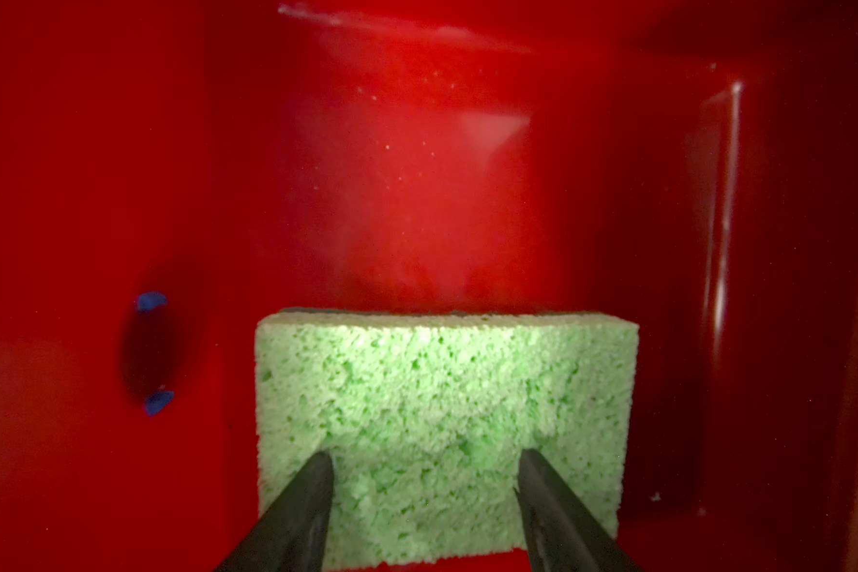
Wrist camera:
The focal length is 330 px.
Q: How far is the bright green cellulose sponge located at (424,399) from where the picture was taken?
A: About 3.4 in
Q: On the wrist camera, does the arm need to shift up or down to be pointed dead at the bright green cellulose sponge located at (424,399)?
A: Up
